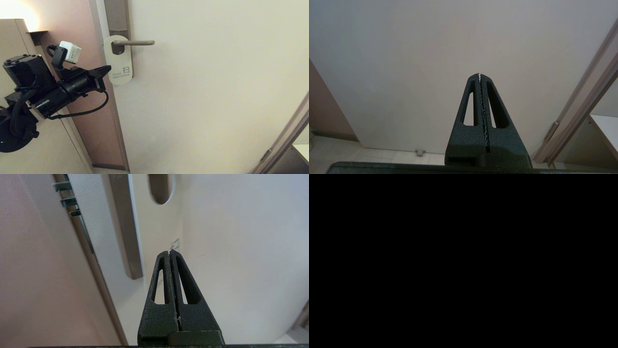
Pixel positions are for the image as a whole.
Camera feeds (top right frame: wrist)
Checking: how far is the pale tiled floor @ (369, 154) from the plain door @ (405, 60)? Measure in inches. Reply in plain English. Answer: approx 26 in
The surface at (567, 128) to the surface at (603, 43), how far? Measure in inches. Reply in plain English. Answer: That's roughly 15 in.
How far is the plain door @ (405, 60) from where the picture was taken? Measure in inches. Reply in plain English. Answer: Roughly 20 in.
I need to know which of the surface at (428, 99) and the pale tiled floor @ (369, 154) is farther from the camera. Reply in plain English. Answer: That's the pale tiled floor @ (369, 154).
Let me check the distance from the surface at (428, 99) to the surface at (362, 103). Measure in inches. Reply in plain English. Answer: I get 12 in.
